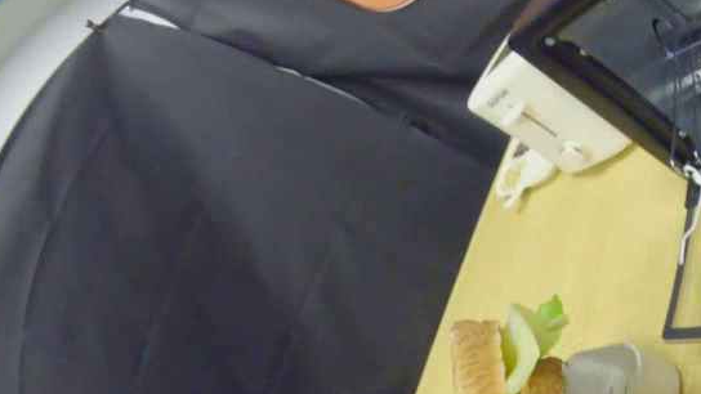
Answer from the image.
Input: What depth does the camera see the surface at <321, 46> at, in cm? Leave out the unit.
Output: 97.4
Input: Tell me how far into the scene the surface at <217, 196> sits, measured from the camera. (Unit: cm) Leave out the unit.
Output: 96.7
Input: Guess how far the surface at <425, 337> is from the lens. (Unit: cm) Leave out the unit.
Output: 89.4
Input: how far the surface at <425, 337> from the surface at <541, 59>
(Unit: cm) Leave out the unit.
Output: 82.1
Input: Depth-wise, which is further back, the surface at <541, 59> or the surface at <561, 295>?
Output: surface at <561, 295>
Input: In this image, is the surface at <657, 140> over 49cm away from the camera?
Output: No.
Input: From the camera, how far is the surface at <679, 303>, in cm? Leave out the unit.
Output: 19.1
